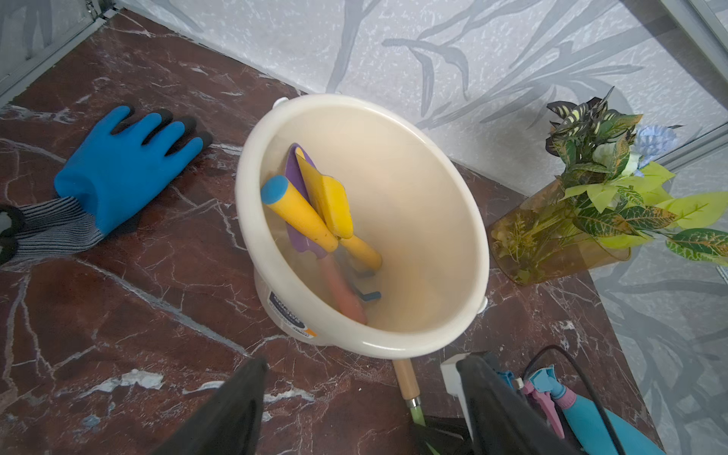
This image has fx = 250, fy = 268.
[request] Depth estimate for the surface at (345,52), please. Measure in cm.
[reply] around 48.2 centimeters
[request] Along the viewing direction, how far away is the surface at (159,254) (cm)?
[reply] around 27.5 centimeters
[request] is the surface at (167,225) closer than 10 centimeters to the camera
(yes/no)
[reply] no
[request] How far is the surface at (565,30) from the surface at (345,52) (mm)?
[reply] around 390 millimeters
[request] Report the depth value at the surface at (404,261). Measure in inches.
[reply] around 13.0 inches
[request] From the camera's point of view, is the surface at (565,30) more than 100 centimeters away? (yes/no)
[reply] no
